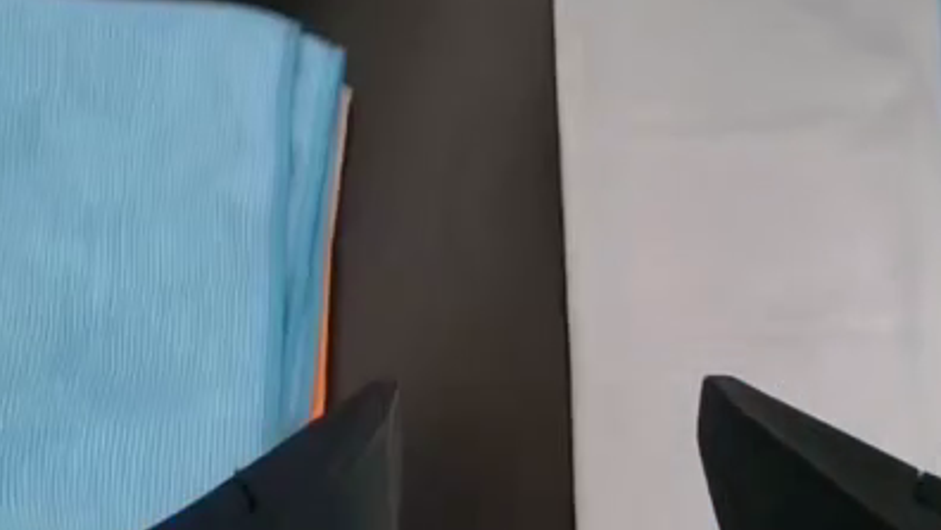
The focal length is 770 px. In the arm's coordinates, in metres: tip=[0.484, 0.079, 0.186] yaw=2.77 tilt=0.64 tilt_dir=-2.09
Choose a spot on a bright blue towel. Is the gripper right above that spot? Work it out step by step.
Bright blue towel: at (60, 357)
Spot straight below the gripper: (464, 470)
Offset right in the image: about -0.133 m
Offset up in the image: about 0.034 m
Image right, in the arm's axes = (cos(yaw), sin(yaw)) = (cos(2.77), sin(2.77)) = (-0.932, 0.363)
Image up, in the arm's axes = (-sin(yaw), cos(yaw)) = (-0.363, -0.932)
Move = offset right * image right + offset up * image up = -0.133 * (-0.932, 0.363) + 0.034 * (-0.363, -0.932) = (0.112, -0.080) m
Target = tip + move = (0.484, 0.079) + (0.112, -0.080) = (0.596, -0.001) m
Distance to move = sqrt(0.112^2 + (-0.080)^2) = 0.138 m
Lined up (within 0.02 m)? 0.138 >= 0.02, so no
